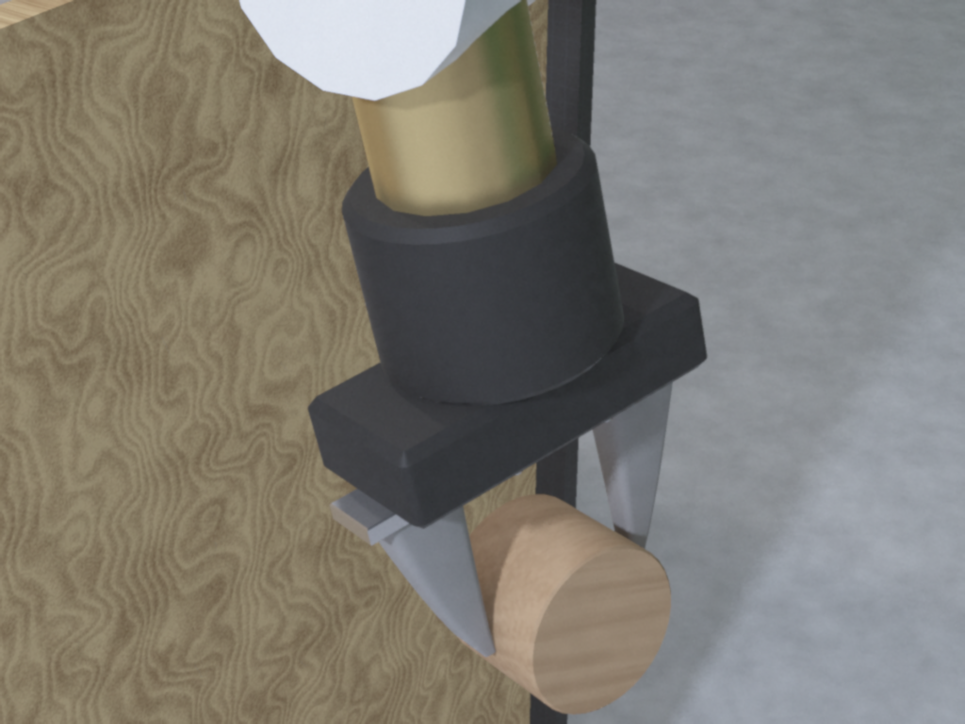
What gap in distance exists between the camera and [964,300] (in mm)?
2441

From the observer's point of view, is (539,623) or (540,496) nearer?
(539,623)

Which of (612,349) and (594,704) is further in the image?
(594,704)

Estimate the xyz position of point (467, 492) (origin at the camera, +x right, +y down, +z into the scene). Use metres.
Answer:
(-0.004, 0.036, 0.498)

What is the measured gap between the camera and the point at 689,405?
7.253 feet

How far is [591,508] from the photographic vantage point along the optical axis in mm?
2026

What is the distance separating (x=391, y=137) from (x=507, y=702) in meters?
0.85

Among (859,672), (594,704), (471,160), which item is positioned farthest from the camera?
(859,672)

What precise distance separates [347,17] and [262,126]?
411 millimetres

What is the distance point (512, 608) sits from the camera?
1.791 ft

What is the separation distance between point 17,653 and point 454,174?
0.44 metres

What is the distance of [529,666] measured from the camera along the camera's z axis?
1.776 ft

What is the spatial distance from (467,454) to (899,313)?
199.8 centimetres

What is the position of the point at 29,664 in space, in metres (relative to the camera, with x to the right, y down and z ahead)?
(-0.207, 0.138, 0.822)

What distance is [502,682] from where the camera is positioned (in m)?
1.25

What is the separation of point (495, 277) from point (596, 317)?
0.122 feet

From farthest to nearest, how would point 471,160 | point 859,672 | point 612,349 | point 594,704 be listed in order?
point 859,672
point 594,704
point 612,349
point 471,160

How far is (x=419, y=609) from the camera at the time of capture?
111.8 centimetres

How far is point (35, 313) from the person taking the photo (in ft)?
2.48

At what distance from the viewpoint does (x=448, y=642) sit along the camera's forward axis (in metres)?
1.16

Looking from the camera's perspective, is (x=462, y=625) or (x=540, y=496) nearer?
(x=462, y=625)

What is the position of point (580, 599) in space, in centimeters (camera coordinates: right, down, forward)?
(3.0, 7.2, 54.4)

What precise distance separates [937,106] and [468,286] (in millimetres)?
2678
